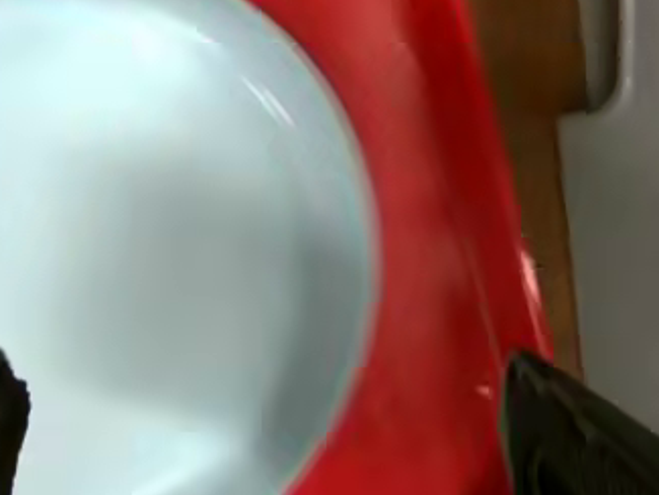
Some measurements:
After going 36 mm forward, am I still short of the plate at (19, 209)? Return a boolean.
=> True
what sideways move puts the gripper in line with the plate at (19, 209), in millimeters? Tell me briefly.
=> 65 mm left, roughly.
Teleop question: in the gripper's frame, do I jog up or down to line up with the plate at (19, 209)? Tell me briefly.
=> It's down.
